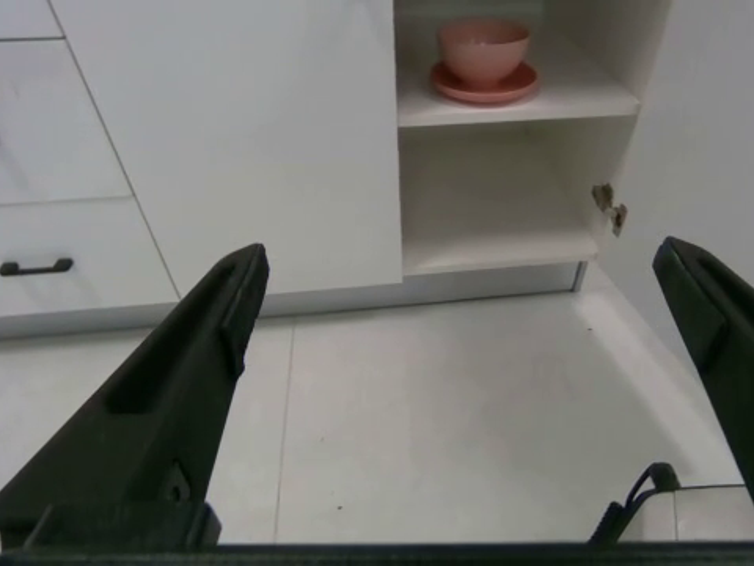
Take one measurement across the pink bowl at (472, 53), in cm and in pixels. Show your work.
Physical span: about 12.2 cm
Opposite edges: (442, 53), (523, 53)
Span in the image = 523 - 442 = 81 px
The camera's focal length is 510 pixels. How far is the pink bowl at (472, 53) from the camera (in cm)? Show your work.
Distance from the camera = focal length * physical span / span in the image = 510 * 12.2 / 81 = 76.8 cm
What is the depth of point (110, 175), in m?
0.713
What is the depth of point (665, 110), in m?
0.717
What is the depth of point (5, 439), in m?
0.804
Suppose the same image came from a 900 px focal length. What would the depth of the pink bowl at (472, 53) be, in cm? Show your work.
Distance from the camera = focal length * physical span / span in the image = 900 * 12.2 / 81 = 135.6 cm
